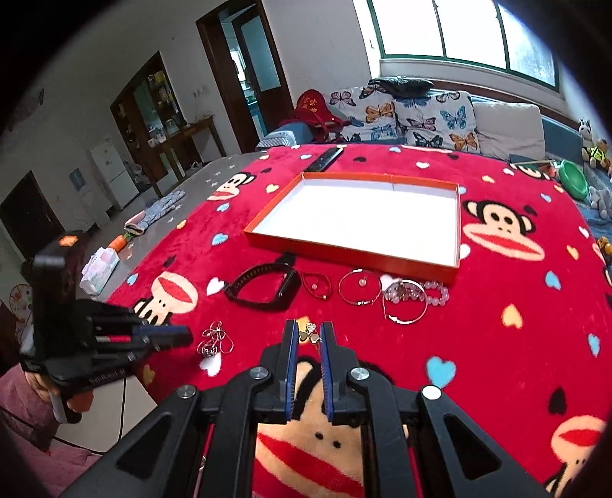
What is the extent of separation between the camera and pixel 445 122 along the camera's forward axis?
1.164 meters

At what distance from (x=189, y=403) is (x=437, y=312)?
0.229 m

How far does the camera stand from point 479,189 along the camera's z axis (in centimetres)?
33.2

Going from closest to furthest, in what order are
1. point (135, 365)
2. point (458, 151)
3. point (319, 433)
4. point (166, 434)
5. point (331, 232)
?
point (166, 434) < point (135, 365) < point (319, 433) < point (331, 232) < point (458, 151)

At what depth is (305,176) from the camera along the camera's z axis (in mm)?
445

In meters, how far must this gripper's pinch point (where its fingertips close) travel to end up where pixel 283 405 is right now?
0.064

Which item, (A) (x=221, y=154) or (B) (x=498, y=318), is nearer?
(B) (x=498, y=318)

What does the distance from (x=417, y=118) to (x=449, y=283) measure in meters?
1.592

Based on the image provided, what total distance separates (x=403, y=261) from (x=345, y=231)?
115 millimetres

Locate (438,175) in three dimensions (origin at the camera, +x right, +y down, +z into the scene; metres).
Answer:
(0.258, -0.176, 0.387)

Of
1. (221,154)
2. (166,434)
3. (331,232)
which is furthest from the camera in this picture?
(221,154)

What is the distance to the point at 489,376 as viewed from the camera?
14.8 cm

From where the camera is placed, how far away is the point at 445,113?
3.745 ft

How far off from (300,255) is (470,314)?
225 millimetres

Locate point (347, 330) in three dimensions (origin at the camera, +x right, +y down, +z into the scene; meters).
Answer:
(0.040, 0.065, 0.225)

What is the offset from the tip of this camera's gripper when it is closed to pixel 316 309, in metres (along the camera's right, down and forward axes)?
(0.010, 0.012, 0.121)

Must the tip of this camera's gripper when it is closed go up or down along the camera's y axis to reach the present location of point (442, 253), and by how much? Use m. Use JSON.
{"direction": "up", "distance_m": 0.050}

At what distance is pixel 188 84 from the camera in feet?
6.412

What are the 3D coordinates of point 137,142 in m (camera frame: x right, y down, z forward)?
(-3.198, -2.318, 3.137)

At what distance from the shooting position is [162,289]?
33.7 cm

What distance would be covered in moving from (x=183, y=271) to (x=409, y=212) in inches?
14.68

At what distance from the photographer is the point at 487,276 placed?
0.712 ft

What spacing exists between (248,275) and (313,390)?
0.558 ft

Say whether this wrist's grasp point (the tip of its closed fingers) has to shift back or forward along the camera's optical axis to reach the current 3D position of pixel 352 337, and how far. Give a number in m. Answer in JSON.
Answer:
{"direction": "forward", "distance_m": 0.090}

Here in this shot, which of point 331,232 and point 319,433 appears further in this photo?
point 331,232

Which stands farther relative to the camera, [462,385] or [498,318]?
[498,318]

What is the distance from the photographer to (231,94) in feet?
6.679
